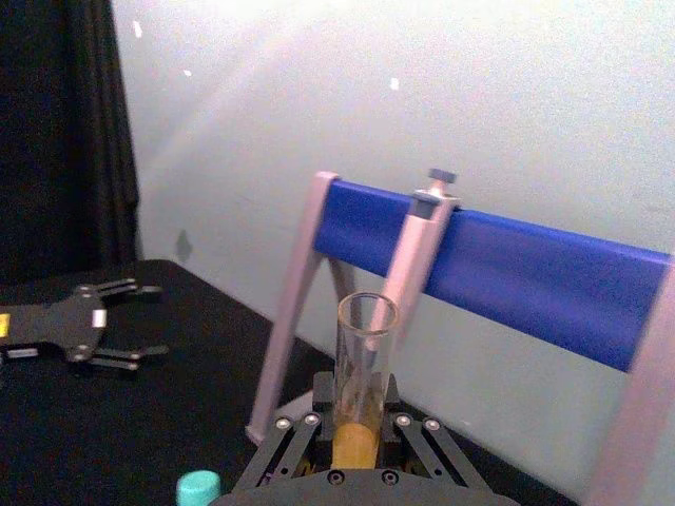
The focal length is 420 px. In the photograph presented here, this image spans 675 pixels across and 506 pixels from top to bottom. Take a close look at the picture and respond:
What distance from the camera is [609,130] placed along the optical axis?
31.6cm

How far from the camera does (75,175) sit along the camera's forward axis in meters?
0.88

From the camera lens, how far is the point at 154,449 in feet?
1.33

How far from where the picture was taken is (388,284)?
29.6 centimetres

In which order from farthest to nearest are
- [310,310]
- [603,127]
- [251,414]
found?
[310,310]
[251,414]
[603,127]

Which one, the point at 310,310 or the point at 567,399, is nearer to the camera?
the point at 567,399

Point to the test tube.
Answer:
(364, 359)

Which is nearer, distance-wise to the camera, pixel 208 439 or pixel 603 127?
pixel 603 127

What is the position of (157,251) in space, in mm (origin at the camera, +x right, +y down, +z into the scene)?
(-396, -5, 926)

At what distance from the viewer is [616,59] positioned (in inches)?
12.01

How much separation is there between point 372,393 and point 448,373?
365 mm

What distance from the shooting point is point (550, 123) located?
343 millimetres

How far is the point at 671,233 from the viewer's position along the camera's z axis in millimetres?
303

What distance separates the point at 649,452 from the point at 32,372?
0.61 meters

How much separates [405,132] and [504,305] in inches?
9.31

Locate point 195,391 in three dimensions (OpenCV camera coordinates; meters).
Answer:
(-0.165, 0.165, 0.492)

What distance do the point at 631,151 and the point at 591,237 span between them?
117 mm

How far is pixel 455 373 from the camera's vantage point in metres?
0.46
